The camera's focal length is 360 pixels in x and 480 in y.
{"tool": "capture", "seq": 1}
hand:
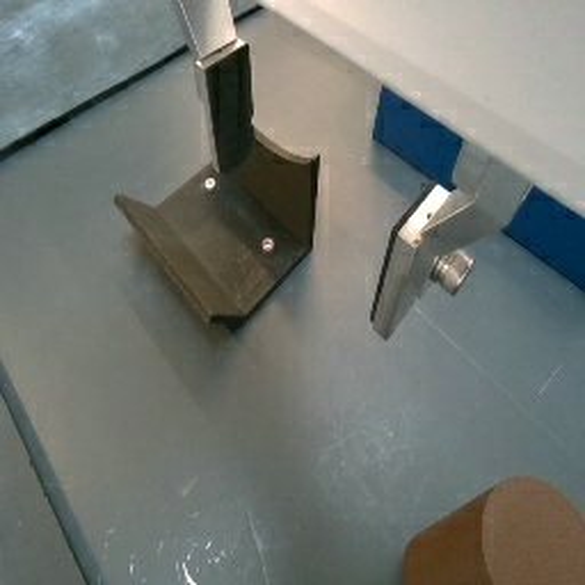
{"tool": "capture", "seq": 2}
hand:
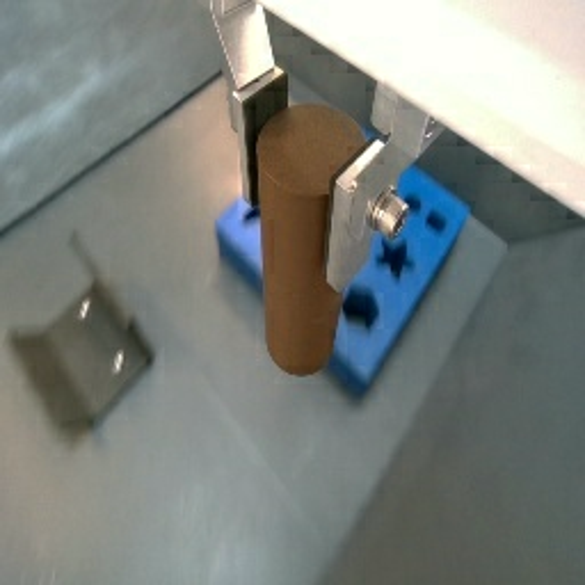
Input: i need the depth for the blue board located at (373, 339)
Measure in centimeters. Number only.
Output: 37.4
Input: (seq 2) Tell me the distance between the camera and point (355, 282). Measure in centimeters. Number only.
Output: 40.1
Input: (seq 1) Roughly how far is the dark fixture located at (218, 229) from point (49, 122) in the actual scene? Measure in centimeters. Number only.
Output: 21.7
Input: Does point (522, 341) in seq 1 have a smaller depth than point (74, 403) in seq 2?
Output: Yes
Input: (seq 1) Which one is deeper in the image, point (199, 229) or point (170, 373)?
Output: point (199, 229)
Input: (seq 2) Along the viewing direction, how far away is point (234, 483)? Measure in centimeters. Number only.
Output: 36.5
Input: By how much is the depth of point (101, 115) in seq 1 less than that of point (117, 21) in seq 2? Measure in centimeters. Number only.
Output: 16.6
